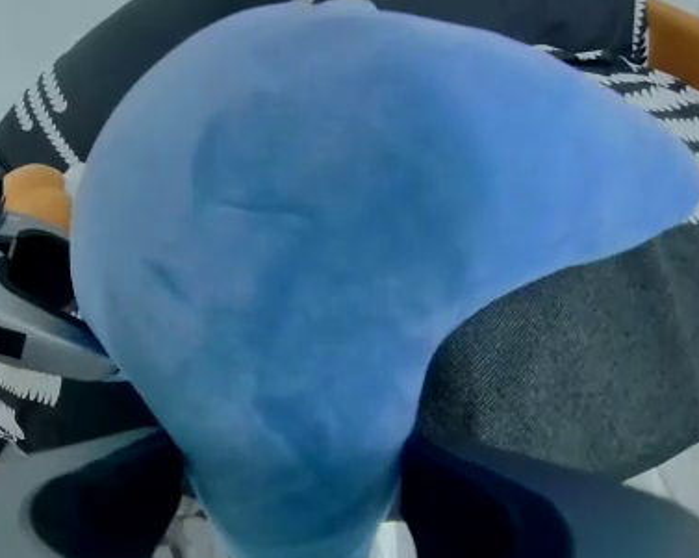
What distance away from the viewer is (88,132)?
0.398 meters

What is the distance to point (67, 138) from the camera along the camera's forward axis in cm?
39.1

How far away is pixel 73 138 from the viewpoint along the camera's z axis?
39.5cm

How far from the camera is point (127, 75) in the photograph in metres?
0.355

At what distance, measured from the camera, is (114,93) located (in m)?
0.368
